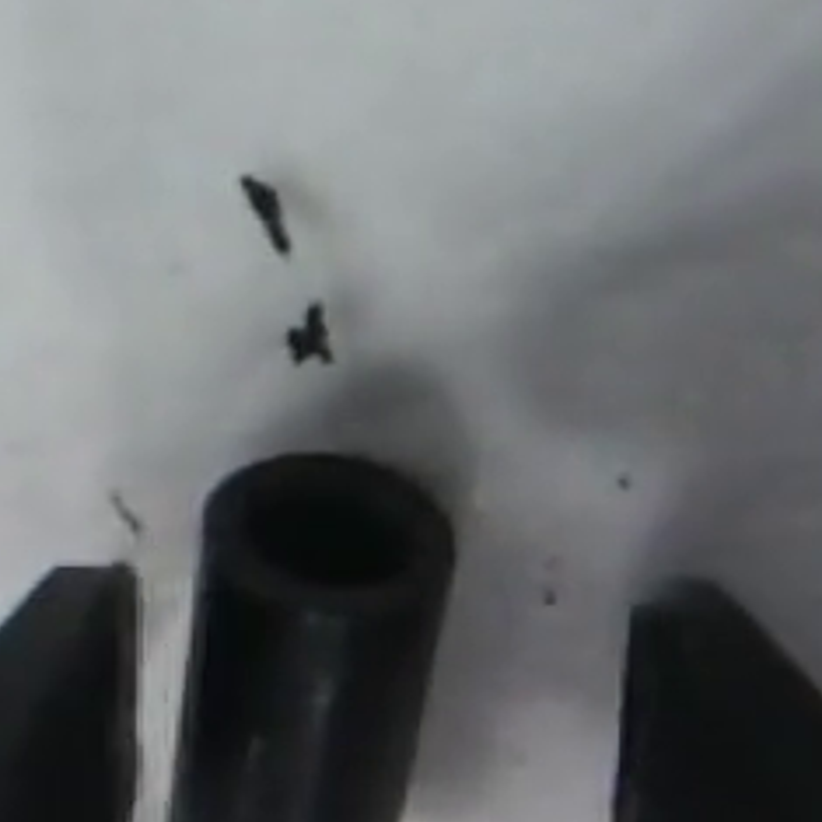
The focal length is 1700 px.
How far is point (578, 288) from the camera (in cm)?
11.2
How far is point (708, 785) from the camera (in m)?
0.098
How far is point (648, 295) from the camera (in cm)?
11.1
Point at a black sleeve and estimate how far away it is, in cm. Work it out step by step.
Location: (306, 708)
Opposite edges: (184, 691), (420, 721)
Size in pixels = sqrt((420 - 184)**2 + (721 - 691)**2) = 238 px
True size ~ 1.7 cm
Distance from the camera = focal length * true size / size in pixels = 1700 * 1.7 / 238 = 12.1 cm
